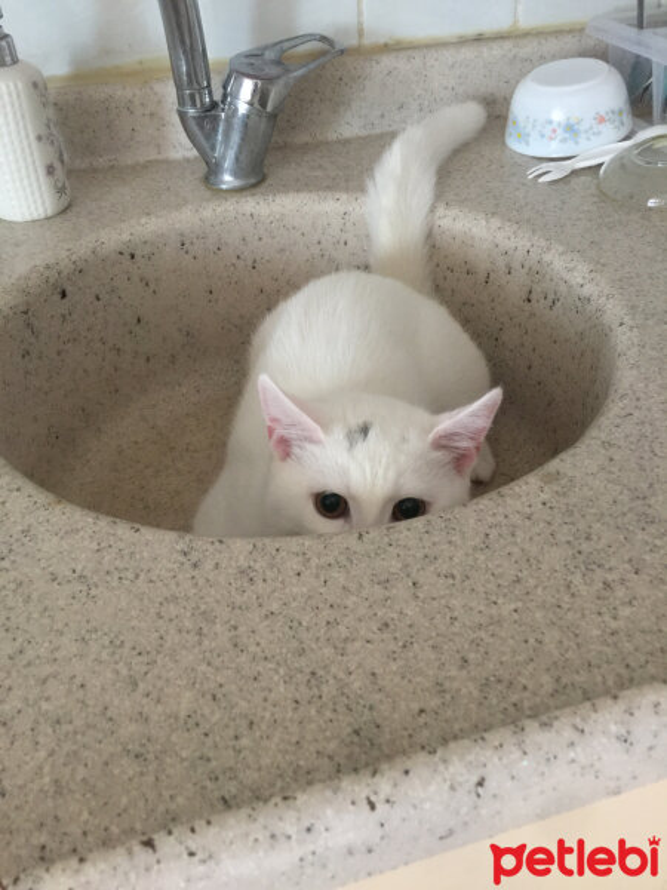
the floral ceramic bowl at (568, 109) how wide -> 10.2 cm
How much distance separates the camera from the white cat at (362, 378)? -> 96.0 cm
